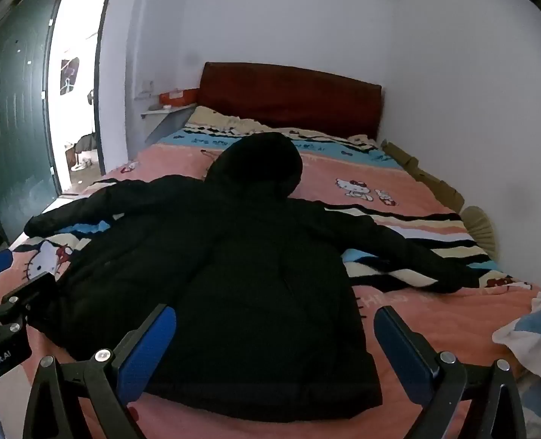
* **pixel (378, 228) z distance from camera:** 19.9 inches
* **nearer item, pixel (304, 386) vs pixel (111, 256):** pixel (304, 386)
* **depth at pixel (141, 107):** 53.6 inches
